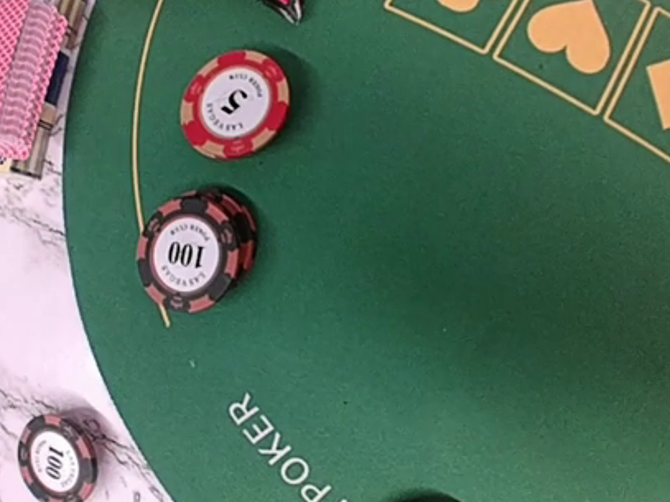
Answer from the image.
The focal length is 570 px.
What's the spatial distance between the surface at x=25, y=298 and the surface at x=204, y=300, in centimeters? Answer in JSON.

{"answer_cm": 9.8}

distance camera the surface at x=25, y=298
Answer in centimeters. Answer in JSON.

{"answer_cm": 22.4}

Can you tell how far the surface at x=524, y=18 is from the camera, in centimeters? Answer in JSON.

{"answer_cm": 19.0}

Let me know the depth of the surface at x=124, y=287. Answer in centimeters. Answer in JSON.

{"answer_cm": 21.1}

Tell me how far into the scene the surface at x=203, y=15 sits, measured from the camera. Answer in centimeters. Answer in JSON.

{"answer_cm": 21.6}

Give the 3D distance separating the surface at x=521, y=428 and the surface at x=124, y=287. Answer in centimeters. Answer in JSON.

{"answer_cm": 15.6}

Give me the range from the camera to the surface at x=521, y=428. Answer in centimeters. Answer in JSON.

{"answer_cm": 17.8}

